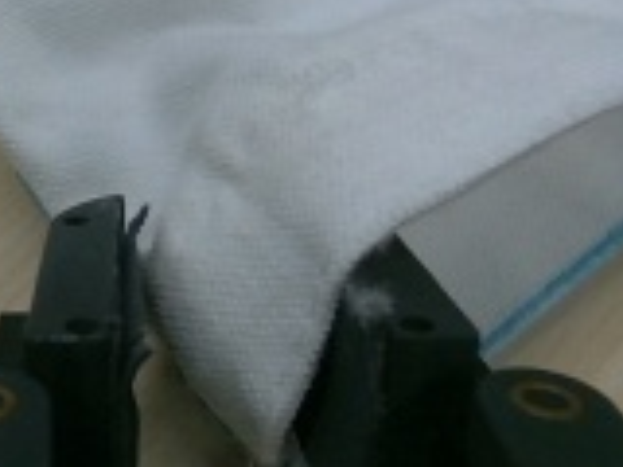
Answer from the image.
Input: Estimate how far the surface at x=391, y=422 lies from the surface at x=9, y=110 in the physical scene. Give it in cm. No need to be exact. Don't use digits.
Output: eight centimetres
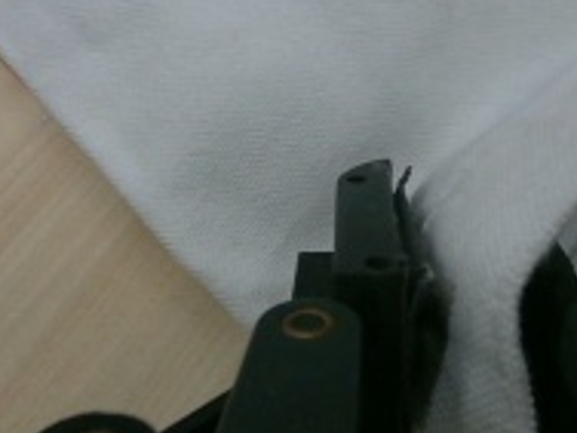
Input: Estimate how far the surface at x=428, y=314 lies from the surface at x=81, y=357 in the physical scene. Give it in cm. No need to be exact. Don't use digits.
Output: eight centimetres
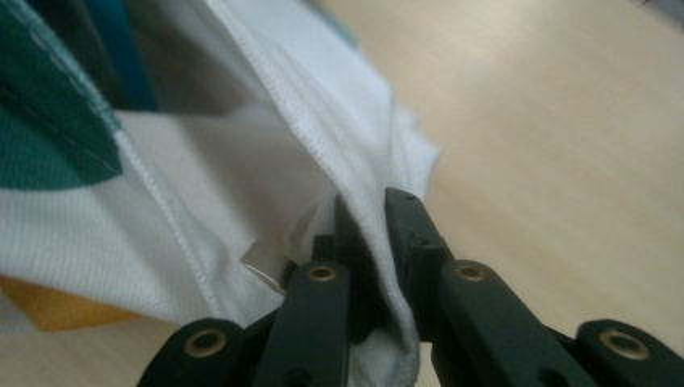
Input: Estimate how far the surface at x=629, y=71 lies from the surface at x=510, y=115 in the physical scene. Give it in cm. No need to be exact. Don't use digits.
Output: fifteen centimetres
